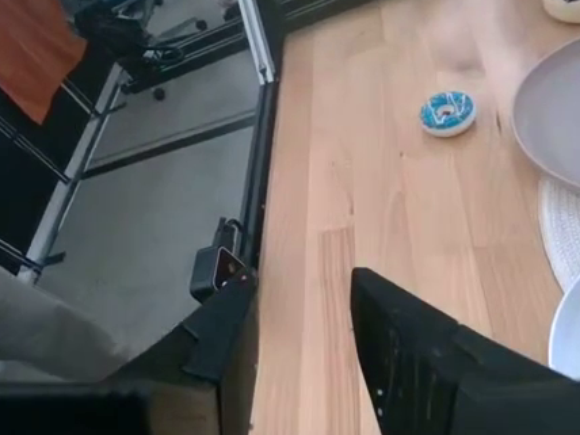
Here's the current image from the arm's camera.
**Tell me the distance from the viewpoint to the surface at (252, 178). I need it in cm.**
It's about 50.0cm away.

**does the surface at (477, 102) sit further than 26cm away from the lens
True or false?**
true

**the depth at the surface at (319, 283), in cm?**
About 38.6cm.

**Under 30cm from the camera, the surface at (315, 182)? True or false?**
false

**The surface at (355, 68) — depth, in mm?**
About 544mm.

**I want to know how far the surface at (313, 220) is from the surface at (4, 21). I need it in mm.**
Best guess: 2658mm.

